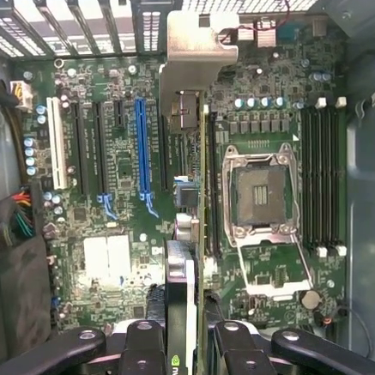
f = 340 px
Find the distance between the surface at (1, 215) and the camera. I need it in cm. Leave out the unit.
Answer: 25.9
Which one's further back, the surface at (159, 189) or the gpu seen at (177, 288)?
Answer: surface at (159, 189)
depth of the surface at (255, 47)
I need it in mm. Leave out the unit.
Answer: 320
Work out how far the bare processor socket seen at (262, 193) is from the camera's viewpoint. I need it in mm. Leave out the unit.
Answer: 349
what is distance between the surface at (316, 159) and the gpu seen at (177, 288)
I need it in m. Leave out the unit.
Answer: 0.266
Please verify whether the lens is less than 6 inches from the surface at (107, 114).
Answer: No
